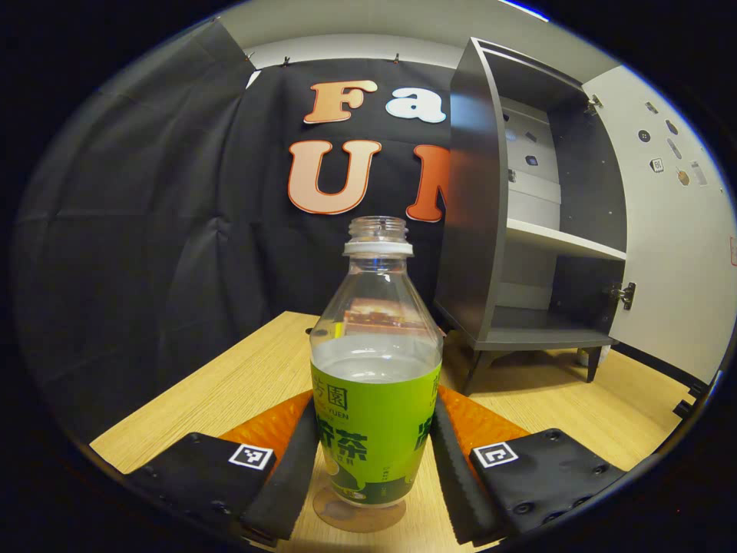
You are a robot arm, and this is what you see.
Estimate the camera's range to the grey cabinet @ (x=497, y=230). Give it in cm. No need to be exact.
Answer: about 32 cm
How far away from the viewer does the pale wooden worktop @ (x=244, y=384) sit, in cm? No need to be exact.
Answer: about 37 cm
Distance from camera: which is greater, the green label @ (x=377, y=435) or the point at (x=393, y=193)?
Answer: the point at (x=393, y=193)
